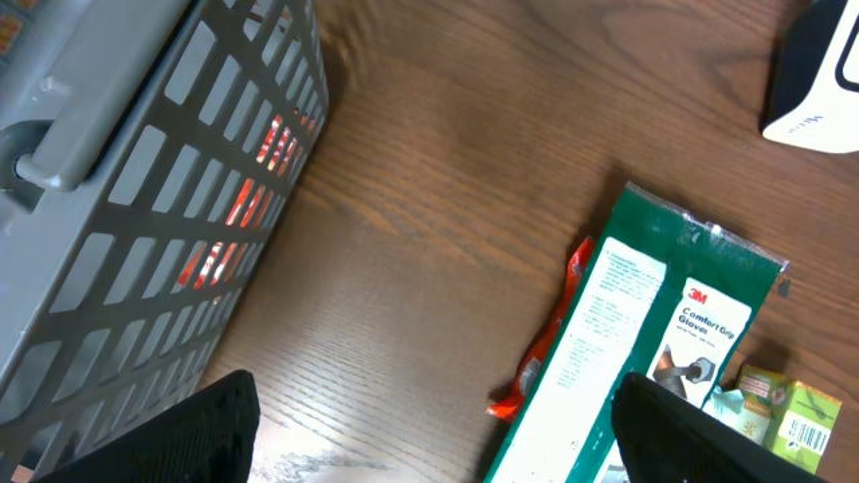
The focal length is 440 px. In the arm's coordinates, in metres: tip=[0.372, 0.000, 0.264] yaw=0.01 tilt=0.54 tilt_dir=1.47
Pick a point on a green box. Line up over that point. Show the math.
Green box: pixel (807, 411)
Where the gripper would land: (408, 308)
Error right in the picture ≈ 0.294 m
Error up in the picture ≈ -0.069 m
Picture right, in the arm's axes = (cos(yaw), sin(yaw)) = (cos(0.01), sin(0.01)) = (1.000, 0.010)
Picture up, in the arm's axes = (-sin(yaw), cos(yaw)) = (-0.010, 1.000)
Move = error right × picture right + error up × picture up = 0.294 × (1.000, 0.010) + (-0.069) × (-0.010, 1.000) = (0.295, -0.066) m
New position = tip + move = (0.372, 0.000) + (0.295, -0.066) = (0.667, -0.066) m
Distance to move = √(0.295² + (-0.066)²) = 0.302 m
Lined up before the move (within 0.02 m)? 0.302 ≥ 0.02, so no
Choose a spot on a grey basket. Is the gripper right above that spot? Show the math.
Grey basket: pixel (132, 240)
Where the gripper would land: (408, 308)
Error right in the picture ≈ -0.098 m
Error up in the picture ≈ 0.038 m
Picture right, in the arm's axes = (cos(yaw), sin(yaw)) = (cos(0.01), sin(0.01)) = (1.000, 0.010)
Picture up, in the arm's axes = (-sin(yaw), cos(yaw)) = (-0.010, 1.000)
Move = error right × picture right + error up × picture up = -0.098 × (1.000, 0.010) + 0.038 × (-0.010, 1.000) = (-0.098, 0.037) m
New position = tip + move = (0.372, 0.000) + (-0.098, 0.037) = (0.274, 0.037) m
Distance to move = √((-0.098)² + 0.037²) = 0.105 m
Lined up (within 0.02 m)? 0.105 ≥ 0.02, so no
